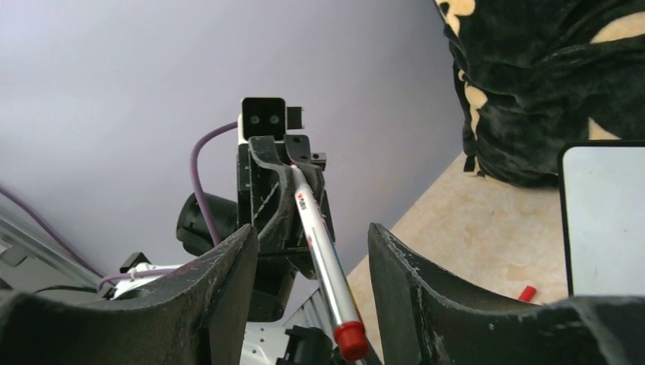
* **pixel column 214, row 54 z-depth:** 638 mm
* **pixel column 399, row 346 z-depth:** 96 mm
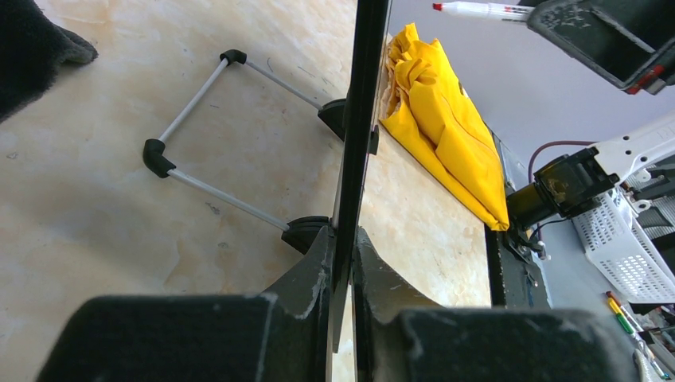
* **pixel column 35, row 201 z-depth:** 156 mm
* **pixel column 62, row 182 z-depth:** 168 mm
